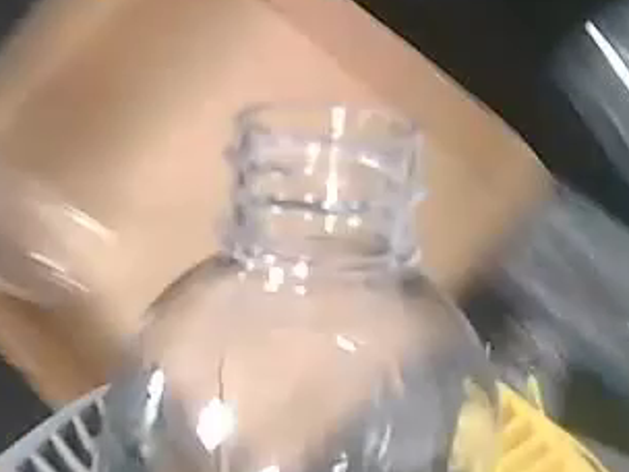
> Pixel 605,210 — depth?
A. 0.344 meters
B. 0.630 meters
A
> Need depth of pixel 528,116 from the camera.
A. 0.361 meters
B. 0.566 meters
C. 0.230 meters
D. 0.887 meters
A
> So how far away from us is pixel 493,50 in this picture?
A. 0.575 meters
B. 0.370 meters
B
